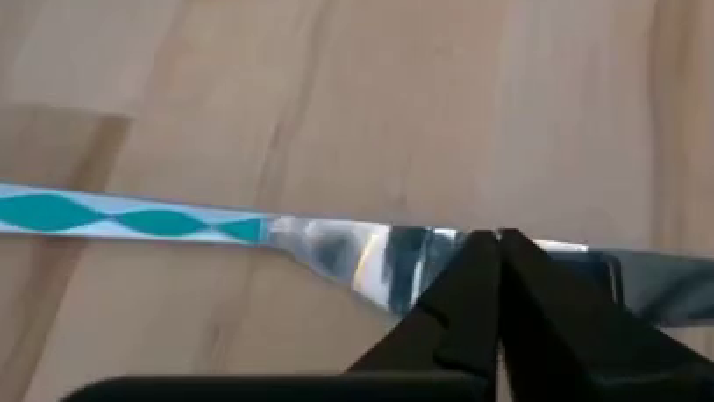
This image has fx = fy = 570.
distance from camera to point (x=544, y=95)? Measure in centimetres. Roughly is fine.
12 centimetres
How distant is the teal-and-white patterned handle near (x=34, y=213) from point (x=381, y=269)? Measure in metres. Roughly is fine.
0.09 metres
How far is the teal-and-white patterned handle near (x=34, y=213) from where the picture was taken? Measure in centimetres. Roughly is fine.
15 centimetres
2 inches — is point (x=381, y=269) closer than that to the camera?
nope
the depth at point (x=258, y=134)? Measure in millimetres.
142 millimetres
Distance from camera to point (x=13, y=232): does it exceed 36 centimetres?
nope
